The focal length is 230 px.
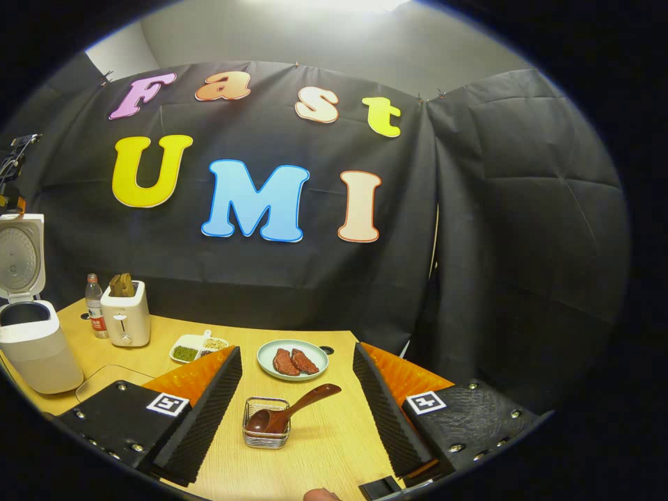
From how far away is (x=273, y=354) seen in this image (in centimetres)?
56.9

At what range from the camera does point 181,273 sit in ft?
2.099

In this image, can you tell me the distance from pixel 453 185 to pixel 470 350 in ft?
2.516

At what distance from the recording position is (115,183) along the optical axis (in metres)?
0.465

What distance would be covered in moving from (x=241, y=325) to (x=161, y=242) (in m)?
0.455

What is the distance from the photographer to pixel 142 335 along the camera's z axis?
0.407 metres

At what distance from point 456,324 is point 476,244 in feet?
1.157

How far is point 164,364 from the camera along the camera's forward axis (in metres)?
0.378

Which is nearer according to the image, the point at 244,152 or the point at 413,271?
the point at 244,152

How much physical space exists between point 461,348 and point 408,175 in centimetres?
83.8

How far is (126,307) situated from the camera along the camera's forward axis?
14.19 inches

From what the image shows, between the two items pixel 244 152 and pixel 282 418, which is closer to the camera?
pixel 282 418

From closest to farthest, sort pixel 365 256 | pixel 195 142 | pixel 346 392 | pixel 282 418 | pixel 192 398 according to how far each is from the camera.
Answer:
pixel 192 398 < pixel 282 418 < pixel 346 392 < pixel 195 142 < pixel 365 256

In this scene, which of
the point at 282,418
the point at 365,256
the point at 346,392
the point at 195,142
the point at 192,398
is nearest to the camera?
the point at 192,398

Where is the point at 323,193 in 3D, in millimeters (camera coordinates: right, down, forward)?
(-32, -235, 794)

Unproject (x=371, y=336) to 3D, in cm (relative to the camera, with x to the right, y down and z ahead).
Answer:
(17.8, 42.0, 90.2)

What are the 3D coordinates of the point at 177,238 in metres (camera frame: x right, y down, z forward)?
(-0.528, -0.051, 0.623)

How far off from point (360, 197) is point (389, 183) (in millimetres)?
161

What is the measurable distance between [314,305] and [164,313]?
22.94 inches

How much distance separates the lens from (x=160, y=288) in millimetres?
609

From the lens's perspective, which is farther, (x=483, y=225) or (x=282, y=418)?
(x=483, y=225)

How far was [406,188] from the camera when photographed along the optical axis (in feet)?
2.961

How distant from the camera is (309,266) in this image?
795 millimetres
